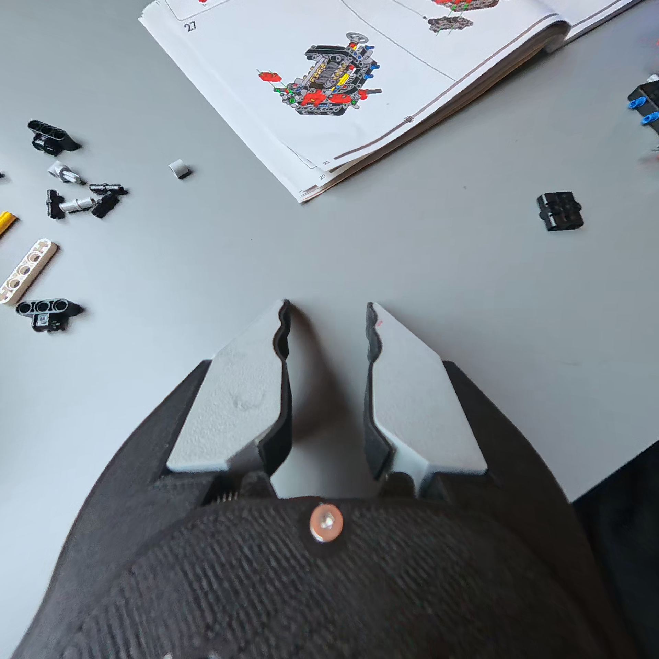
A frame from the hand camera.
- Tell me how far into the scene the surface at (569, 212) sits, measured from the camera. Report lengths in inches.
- 7.0 inches
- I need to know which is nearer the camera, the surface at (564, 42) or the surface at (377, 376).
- the surface at (377, 376)
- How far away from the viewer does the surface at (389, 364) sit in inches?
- 3.6 inches
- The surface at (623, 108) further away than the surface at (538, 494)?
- yes
